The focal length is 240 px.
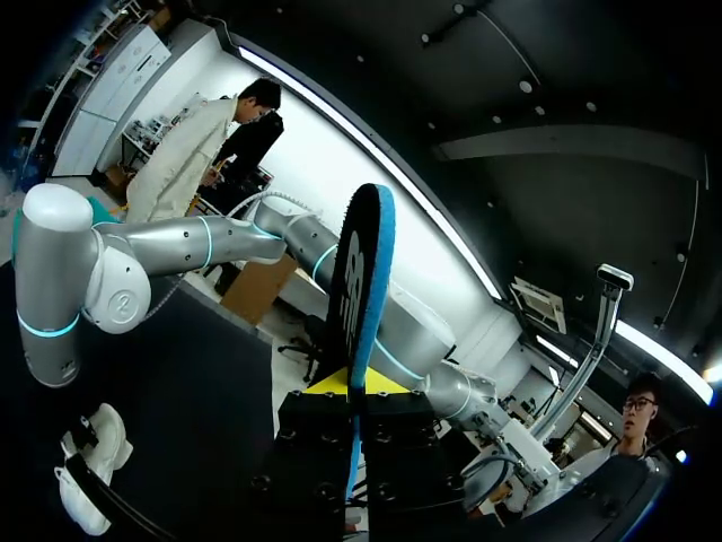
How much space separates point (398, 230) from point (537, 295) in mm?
2298

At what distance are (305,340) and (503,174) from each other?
3.40m

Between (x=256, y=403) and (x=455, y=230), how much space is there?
3.46m

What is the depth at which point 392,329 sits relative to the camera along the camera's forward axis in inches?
13.59

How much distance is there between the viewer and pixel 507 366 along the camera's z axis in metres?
4.83

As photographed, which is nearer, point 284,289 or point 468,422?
point 468,422

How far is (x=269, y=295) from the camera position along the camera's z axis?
2.32 meters

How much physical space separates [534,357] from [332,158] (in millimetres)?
6532

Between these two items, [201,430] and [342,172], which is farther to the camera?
[342,172]

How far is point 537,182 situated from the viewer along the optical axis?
80.97 inches

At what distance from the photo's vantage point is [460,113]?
2.08 m

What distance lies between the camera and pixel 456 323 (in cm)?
443.5

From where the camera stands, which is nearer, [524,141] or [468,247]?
[524,141]

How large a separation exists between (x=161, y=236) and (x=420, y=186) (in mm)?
3303

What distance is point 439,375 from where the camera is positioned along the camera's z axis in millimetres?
411

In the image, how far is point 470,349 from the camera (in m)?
4.53

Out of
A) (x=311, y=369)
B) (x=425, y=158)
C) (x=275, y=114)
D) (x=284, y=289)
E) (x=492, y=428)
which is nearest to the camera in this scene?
(x=492, y=428)

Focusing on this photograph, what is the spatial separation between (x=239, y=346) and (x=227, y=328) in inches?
3.80

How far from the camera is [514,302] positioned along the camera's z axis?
4.00 m

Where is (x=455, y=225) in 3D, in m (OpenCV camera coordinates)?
(1.460, -0.783, 3.345)

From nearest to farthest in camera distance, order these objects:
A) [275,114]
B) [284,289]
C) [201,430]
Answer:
[201,430] → [275,114] → [284,289]

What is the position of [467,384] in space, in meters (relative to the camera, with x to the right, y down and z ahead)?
(0.237, 0.234, 0.443)

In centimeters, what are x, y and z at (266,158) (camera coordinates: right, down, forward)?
(-120.5, -155.3, 269.0)
